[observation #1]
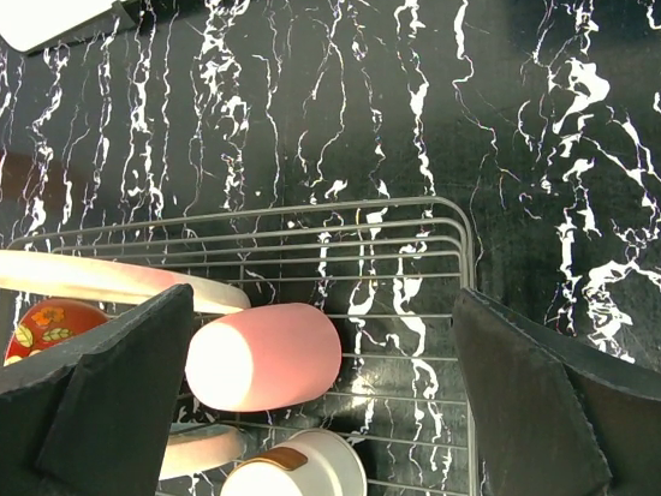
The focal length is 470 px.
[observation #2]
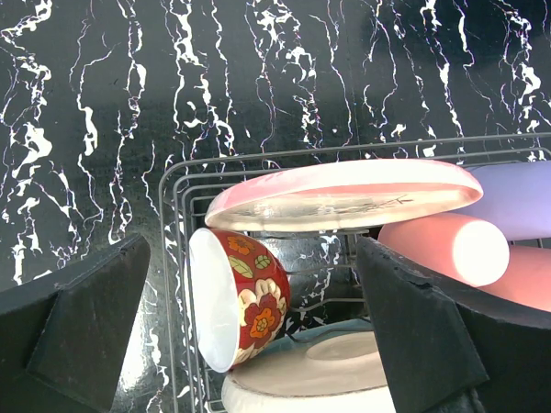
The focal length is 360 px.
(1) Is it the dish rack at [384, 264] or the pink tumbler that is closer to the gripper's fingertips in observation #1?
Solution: The pink tumbler.
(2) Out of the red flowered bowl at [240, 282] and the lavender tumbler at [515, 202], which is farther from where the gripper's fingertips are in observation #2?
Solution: The lavender tumbler.
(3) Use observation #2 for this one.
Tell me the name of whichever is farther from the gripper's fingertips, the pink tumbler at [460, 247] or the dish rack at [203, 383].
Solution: The dish rack.
